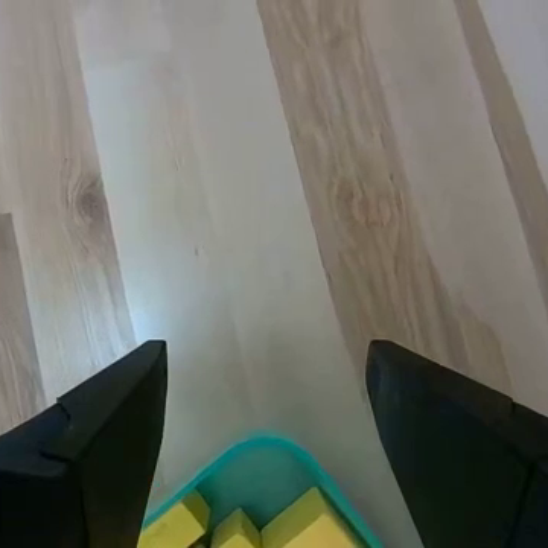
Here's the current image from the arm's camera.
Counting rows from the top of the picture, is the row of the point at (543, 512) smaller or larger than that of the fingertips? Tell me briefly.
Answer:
The row number is larger for the point at (543, 512).
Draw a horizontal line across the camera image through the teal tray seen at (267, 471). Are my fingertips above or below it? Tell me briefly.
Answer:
The fingertips appear above the teal tray seen at (267, 471) in the camera image.
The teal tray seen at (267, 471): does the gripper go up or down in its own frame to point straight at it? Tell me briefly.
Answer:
Go down.
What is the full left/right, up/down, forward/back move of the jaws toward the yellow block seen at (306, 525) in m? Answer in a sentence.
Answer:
I can touch the yellow block seen at (306, 525) with my fingertips by moving 0.019 meters to the right, 0.089 meters down and 0.040 meters forward.
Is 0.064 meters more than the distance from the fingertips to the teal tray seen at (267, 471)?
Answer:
nope
